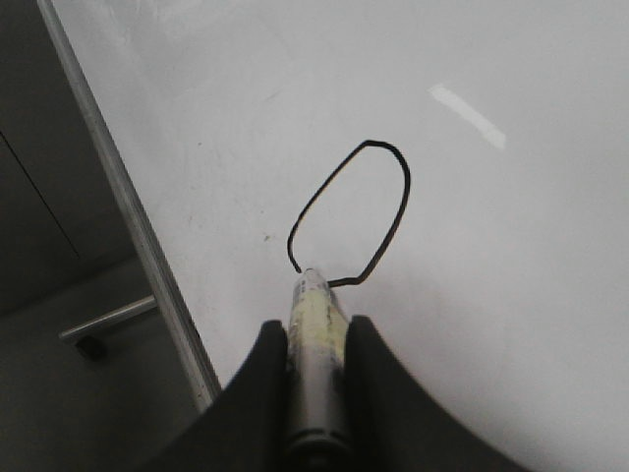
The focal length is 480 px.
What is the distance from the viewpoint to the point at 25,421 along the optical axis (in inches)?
45.42

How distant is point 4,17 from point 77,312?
0.810 m

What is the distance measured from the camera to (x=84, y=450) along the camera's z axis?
1107 millimetres

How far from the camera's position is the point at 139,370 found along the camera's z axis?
121.6 cm

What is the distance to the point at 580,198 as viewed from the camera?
143 millimetres

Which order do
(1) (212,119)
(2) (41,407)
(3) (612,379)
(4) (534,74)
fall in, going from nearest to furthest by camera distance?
(3) (612,379) < (4) (534,74) < (1) (212,119) < (2) (41,407)

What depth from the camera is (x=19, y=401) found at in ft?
3.875

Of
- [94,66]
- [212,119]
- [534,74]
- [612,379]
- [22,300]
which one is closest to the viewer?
[612,379]

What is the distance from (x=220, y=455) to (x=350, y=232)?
14.2 cm

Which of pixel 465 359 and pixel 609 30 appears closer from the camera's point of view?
pixel 609 30

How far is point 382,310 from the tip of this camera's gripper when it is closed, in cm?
7.3

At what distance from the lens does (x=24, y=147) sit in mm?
928

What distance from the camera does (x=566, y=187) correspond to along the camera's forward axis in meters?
0.145

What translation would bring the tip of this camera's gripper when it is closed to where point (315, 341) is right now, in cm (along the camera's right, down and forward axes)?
(-0.1, -0.4, -0.2)

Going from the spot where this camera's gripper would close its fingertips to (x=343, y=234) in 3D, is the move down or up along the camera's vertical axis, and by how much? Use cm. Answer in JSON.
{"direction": "up", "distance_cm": 2.8}

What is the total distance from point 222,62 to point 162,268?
129 millimetres

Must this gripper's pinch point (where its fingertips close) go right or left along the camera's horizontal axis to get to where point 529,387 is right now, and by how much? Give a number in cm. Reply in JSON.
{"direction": "right", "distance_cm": 6.3}

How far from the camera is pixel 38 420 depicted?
115.3 cm

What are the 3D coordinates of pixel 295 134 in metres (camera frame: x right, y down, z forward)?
(-0.011, -0.043, 0.228)

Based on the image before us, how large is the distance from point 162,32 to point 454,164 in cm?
24.6

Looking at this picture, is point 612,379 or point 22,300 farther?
point 22,300

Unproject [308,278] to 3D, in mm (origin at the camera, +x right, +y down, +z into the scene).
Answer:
(-4, 23, 207)

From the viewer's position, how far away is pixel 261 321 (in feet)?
0.768

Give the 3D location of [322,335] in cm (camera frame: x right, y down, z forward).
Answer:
(0.1, 2.7, 12.0)

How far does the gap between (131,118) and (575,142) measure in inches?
11.87

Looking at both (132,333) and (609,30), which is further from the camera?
(132,333)
